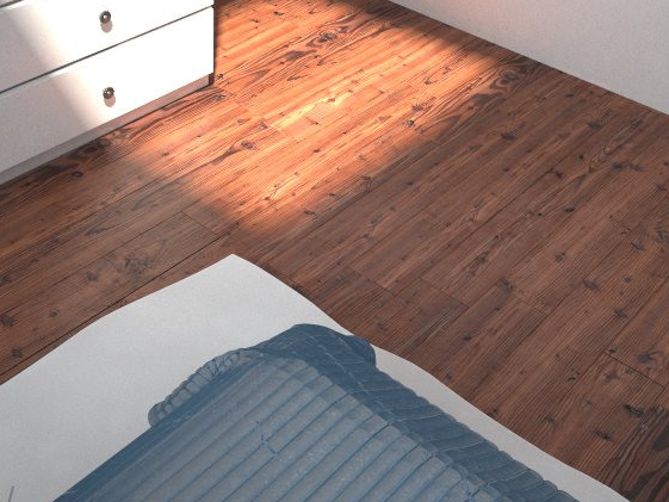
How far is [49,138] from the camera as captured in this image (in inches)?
99.4

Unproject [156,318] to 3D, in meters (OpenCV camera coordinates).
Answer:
(-0.36, 0.13, 2.19)

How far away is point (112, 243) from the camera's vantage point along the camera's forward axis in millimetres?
2380

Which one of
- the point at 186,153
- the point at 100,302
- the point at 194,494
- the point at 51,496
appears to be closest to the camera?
the point at 194,494

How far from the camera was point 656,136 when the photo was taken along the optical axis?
2836mm

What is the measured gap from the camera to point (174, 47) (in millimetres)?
2698

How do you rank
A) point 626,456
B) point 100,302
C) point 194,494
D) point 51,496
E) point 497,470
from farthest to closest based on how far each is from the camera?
point 100,302
point 626,456
point 51,496
point 497,470
point 194,494

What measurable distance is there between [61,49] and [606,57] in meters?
1.54

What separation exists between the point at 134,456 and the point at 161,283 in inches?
29.3

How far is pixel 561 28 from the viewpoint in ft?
9.91

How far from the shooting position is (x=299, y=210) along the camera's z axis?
250 centimetres

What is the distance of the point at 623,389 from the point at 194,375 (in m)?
0.84

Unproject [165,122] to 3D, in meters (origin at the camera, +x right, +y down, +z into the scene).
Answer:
(-0.45, -0.33, 2.77)

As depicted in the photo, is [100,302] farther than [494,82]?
No

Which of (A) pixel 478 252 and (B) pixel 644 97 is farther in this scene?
(B) pixel 644 97

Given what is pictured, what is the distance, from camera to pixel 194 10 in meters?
2.69

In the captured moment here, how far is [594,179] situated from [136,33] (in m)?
1.21

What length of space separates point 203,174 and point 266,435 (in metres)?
1.11

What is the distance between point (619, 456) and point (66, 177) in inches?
54.7

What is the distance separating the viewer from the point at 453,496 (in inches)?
60.7

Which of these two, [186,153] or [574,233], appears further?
[186,153]

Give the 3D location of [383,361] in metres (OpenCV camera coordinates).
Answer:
(0.10, 0.21, 2.14)

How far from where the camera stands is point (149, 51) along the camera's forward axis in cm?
264
